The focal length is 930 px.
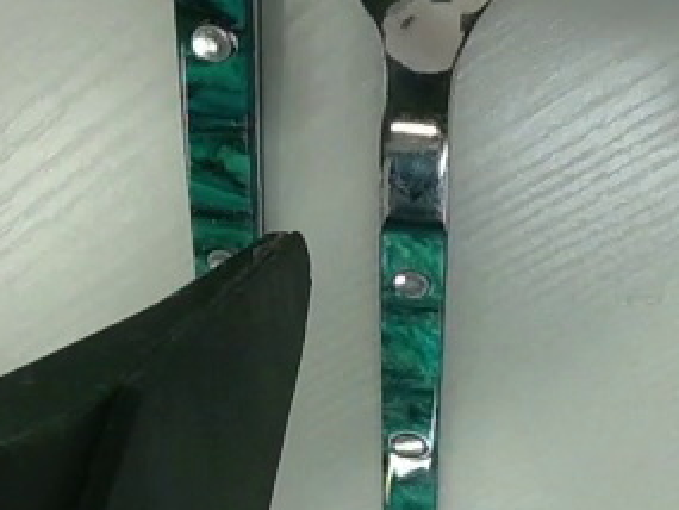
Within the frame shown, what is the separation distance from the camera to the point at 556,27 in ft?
0.47

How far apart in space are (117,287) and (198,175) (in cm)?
4.5

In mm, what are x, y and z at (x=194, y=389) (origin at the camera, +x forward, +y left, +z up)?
(106, 15, -14)

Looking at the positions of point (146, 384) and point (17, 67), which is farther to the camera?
point (17, 67)

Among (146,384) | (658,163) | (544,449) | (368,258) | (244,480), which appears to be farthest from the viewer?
(544,449)

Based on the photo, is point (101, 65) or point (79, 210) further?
point (79, 210)

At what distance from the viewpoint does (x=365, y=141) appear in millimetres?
166

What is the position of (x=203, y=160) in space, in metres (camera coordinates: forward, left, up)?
(0.162, 0.022, 0.016)

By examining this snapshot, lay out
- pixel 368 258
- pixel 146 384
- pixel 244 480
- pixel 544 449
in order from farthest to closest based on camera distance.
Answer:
pixel 544 449 → pixel 368 258 → pixel 244 480 → pixel 146 384

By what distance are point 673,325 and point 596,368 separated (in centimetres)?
1.9

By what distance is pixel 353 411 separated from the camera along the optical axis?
0.21 meters

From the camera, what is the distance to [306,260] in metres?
0.15

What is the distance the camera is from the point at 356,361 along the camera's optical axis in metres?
0.20

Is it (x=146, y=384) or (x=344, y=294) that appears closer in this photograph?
(x=146, y=384)

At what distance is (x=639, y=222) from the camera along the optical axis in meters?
0.16

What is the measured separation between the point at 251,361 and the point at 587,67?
71 mm

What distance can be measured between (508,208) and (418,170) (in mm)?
22

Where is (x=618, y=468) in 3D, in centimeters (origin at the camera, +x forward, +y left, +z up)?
(20.5, -6.2, -4.7)

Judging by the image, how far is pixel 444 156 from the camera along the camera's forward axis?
0.15m

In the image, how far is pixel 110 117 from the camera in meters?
0.17

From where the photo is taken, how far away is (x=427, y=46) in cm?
13.9

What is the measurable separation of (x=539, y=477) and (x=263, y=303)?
0.11 meters

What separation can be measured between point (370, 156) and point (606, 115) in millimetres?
43
